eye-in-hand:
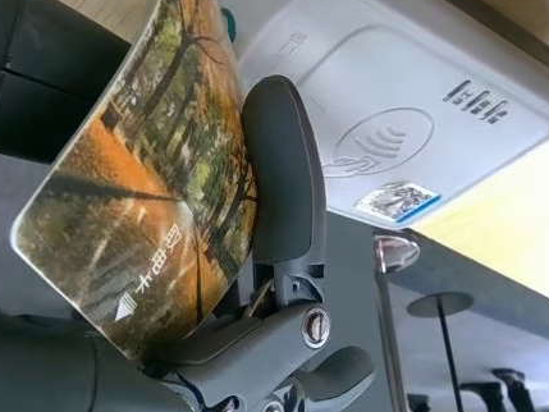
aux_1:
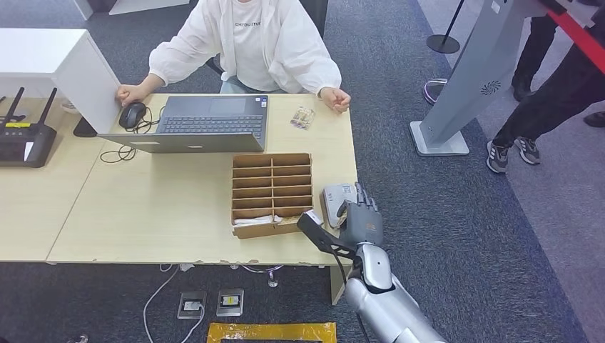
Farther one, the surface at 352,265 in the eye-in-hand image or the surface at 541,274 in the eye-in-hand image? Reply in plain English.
Comparing how far the surface at 352,265 in the eye-in-hand image and the surface at 541,274 in the eye-in-hand image are from the camera, the farther is the surface at 352,265 in the eye-in-hand image.
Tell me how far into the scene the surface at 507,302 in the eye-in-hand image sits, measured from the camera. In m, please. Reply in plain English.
The camera sees the surface at 507,302 in the eye-in-hand image at a depth of 2.48 m.
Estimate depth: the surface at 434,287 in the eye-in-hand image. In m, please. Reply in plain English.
The camera is separated from the surface at 434,287 in the eye-in-hand image by 2.26 m.
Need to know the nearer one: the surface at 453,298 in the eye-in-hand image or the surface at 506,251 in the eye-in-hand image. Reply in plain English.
Between the surface at 453,298 in the eye-in-hand image and the surface at 506,251 in the eye-in-hand image, the one closer to the camera is the surface at 506,251 in the eye-in-hand image.
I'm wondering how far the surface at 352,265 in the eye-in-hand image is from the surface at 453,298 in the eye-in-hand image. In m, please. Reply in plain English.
The Euclidean distance from the surface at 453,298 in the eye-in-hand image to the surface at 352,265 in the eye-in-hand image measures 1.21 m.
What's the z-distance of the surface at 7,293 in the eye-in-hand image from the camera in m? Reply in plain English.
The distance from the camera to the surface at 7,293 in the eye-in-hand image is 1.98 m.
